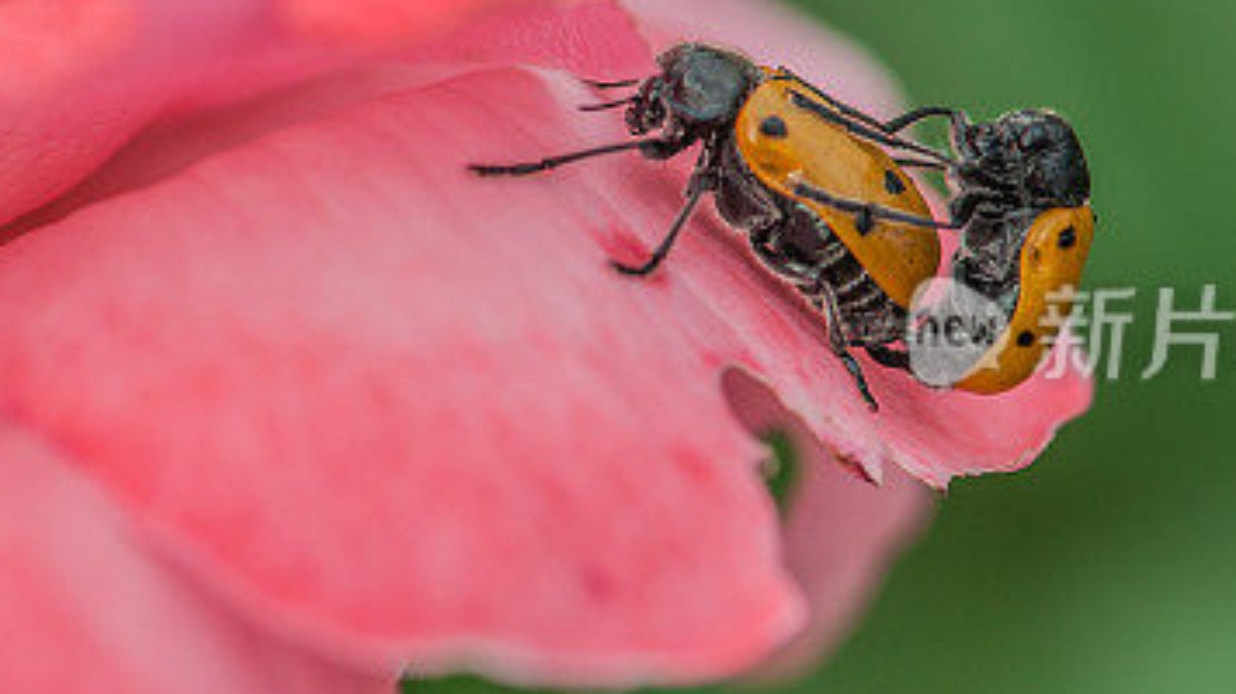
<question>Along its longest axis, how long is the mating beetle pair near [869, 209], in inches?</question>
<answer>approx. 0.7 in</answer>
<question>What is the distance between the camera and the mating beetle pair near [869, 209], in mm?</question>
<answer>approx. 155 mm</answer>
